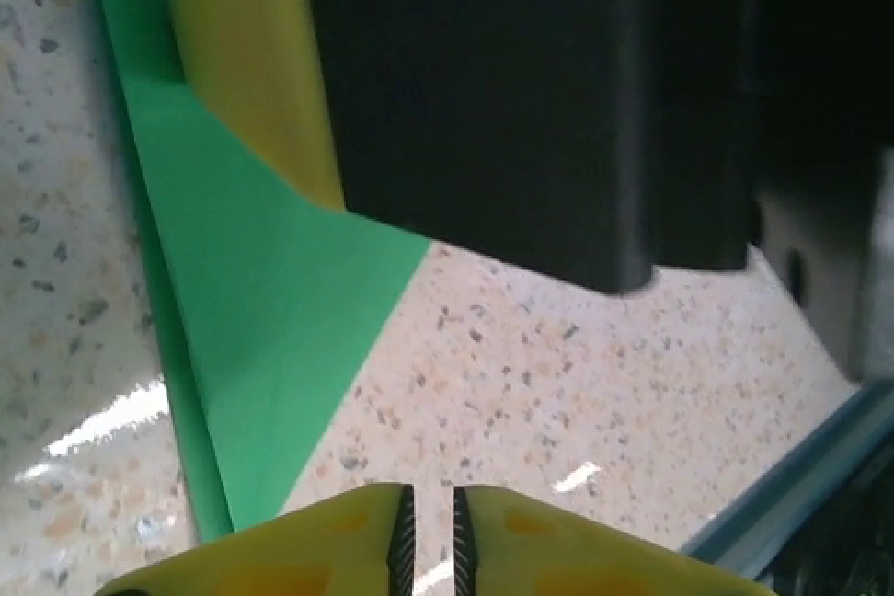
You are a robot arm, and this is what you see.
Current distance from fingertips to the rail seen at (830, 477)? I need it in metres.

0.313 metres

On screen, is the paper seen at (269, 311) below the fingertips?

no

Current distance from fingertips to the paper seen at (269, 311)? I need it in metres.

0.049 metres

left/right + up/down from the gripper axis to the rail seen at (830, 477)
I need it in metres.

0.186 metres to the right, 0.172 metres down

